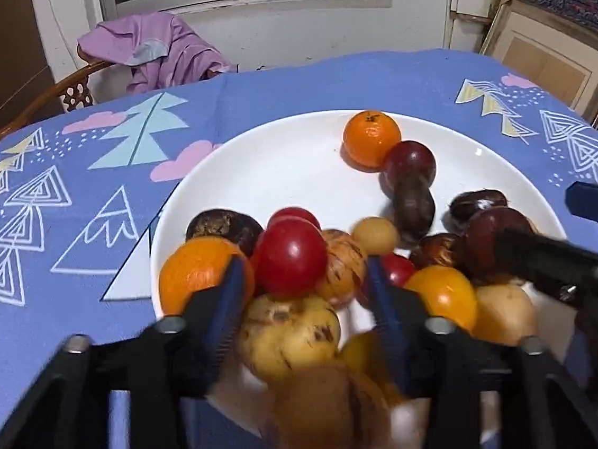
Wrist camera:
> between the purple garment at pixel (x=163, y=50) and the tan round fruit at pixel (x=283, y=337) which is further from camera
The purple garment
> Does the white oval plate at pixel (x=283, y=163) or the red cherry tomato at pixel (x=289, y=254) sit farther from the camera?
The white oval plate
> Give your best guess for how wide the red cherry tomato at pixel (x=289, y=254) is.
2.9 centimeters
